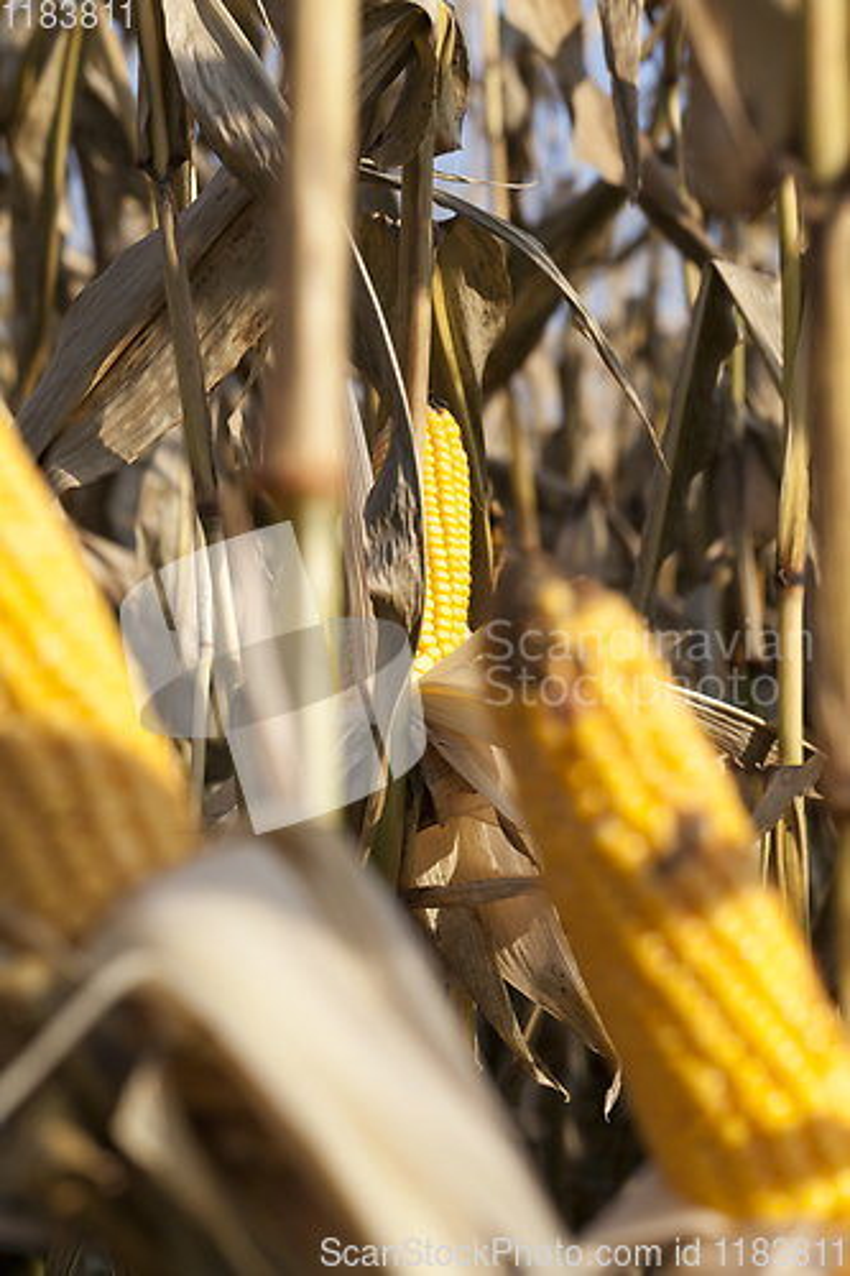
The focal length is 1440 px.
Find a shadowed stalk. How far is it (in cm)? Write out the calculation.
Pixel: (792, 570)
Edges: (792, 177), (807, 927)
Apparent size = √((807 - 792)² + (927 - 177)²) = 750 px
Physical size ≈ 46.5 cm
Distance = focal length · physical size / apparent size = 1440 · 46.5 / 750 = 89.3 cm
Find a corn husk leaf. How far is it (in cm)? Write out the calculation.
Pixel: (312, 1016)
Edges: (190, 874), (465, 1236)
Apparent size = √((465 - 190)² + (1236 - 874)²) = 455 px
Physical size ≈ 14.5 cm
Distance = focal length · physical size / apparent size = 1440 · 14.5 / 455 = 45.9 cm
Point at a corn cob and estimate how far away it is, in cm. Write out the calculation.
Pixel: (442, 537)
Edges: (437, 409), (445, 654)
Apparent size = √((445 - 437)² + (654 - 409)²) = 245 px
Physical size ≈ 15.1 cm
Distance = focal length · physical size / apparent size = 1440 · 15.1 / 245 = 88.8 cm
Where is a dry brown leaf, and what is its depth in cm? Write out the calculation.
Pixel: (118, 315)
Edges: (21, 432), (231, 177)
Apparent size = √((231 - 21)² + (432 - 177)²) = 330 px
Physical size ≈ 19.4 cm
Distance = focal length · physical size / apparent size = 1440 · 19.4 / 330 = 84.7 cm
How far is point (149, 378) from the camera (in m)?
0.868
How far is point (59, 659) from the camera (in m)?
0.526
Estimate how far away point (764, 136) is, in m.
0.518
